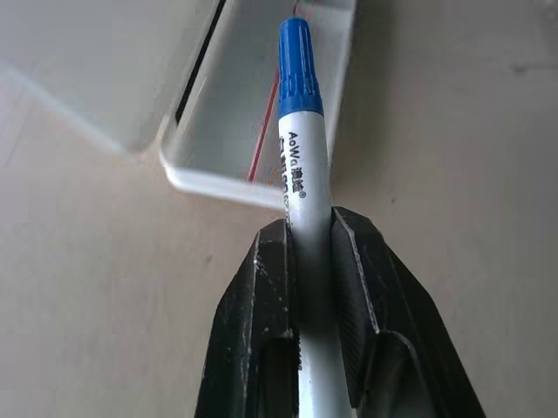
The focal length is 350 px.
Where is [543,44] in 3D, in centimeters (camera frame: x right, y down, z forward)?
(18.1, -11.4, 23.5)

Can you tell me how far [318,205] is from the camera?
9.3cm

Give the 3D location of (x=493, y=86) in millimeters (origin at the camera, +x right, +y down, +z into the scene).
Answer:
(136, -78, 217)

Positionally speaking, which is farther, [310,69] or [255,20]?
[255,20]

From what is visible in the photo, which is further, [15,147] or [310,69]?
[15,147]

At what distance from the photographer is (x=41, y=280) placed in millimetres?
150

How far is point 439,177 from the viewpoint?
0.188 metres

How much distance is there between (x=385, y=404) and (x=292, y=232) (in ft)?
0.145

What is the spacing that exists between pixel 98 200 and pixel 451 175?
184mm

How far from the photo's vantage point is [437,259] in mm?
169

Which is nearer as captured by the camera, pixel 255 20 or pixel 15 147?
pixel 15 147

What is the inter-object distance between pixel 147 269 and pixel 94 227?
0.108 ft

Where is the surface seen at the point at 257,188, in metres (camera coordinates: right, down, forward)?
(-0.011, -0.010, 0.166)

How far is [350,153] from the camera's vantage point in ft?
0.620

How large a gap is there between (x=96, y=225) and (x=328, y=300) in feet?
0.413

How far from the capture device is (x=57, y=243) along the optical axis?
0.156 m

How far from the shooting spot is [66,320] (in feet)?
0.475

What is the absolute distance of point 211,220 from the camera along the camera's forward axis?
168 millimetres

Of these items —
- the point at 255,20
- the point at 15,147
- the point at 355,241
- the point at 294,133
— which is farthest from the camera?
the point at 255,20

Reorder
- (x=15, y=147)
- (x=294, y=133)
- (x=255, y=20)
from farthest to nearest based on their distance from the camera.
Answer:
(x=255, y=20)
(x=15, y=147)
(x=294, y=133)

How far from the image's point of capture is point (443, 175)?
18.8 centimetres

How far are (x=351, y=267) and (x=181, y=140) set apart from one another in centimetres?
12.5

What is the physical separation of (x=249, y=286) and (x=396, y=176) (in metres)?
0.141
